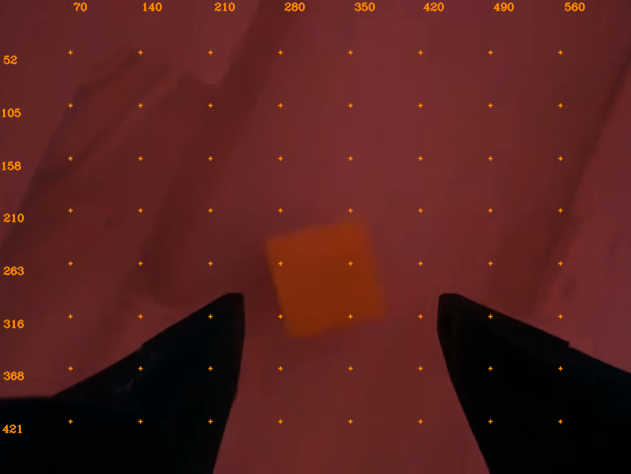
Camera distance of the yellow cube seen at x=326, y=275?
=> 5.0 in
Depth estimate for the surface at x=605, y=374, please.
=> 2.6 in
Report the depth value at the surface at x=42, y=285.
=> 5.8 in
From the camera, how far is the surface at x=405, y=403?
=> 6.0 in
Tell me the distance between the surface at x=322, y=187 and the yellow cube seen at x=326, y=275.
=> 1.7 in
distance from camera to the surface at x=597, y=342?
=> 6.3 in
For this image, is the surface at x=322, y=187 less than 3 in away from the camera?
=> nope
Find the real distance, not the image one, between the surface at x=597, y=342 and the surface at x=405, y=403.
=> 3.0 in
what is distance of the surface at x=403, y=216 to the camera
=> 6.2 in
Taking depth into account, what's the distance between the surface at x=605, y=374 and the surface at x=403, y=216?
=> 3.8 in
